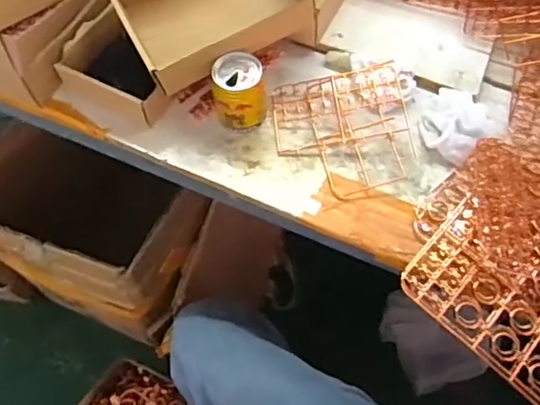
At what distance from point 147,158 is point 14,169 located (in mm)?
381

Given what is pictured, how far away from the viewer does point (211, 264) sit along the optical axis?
4.110 feet

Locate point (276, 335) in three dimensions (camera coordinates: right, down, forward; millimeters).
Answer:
(13, 199, 891)

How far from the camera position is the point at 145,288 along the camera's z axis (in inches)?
36.43

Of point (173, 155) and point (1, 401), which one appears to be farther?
point (1, 401)

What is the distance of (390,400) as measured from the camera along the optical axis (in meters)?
1.191

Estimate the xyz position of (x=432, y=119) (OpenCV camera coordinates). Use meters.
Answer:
(0.208, -0.108, 0.687)

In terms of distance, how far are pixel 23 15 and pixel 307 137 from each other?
359 millimetres

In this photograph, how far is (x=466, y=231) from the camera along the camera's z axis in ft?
2.011

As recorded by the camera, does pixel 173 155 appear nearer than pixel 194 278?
Yes

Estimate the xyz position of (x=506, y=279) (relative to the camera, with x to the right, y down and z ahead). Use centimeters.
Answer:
(25.2, 7.9, 58.8)

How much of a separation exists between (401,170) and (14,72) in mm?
470

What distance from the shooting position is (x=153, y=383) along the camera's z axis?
1.026 metres

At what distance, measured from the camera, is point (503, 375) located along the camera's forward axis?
0.553m

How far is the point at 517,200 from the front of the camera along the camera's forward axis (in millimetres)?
617

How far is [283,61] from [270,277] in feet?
2.052

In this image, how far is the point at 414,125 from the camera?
2.295 ft

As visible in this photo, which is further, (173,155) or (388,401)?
(388,401)

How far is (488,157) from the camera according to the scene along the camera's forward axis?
0.655m

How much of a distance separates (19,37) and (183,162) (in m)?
0.235

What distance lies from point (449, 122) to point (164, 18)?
38.3 cm
